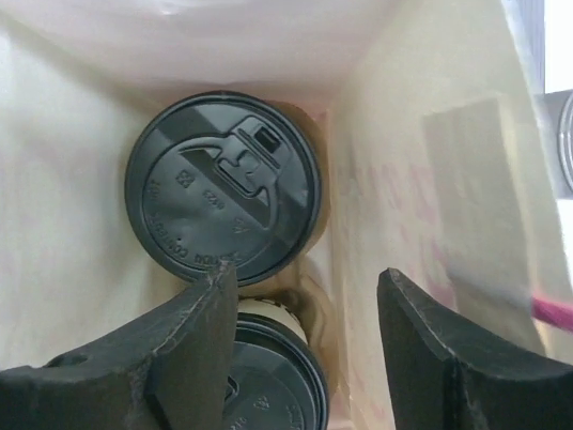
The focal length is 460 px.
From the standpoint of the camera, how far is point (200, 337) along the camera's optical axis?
0.098 metres

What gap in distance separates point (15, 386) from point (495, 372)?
59mm

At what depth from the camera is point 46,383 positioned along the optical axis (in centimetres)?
4.4

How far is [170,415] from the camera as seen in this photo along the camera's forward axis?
0.078 m

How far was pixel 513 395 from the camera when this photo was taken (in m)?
0.046

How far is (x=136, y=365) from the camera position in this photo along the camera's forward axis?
0.072 meters

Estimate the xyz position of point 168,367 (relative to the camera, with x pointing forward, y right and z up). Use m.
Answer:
(0.078, -0.020, -0.026)

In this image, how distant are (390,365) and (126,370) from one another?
69 mm

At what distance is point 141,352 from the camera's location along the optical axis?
0.264 ft

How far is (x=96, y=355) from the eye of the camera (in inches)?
3.15

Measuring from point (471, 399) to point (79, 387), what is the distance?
0.154 ft

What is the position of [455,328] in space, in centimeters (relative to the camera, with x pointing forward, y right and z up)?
(9.2, 3.5, -2.3)

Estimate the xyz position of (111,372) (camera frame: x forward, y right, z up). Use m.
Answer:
(0.066, -0.025, -0.022)

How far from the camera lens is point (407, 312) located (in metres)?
0.102

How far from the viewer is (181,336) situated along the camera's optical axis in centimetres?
9.0
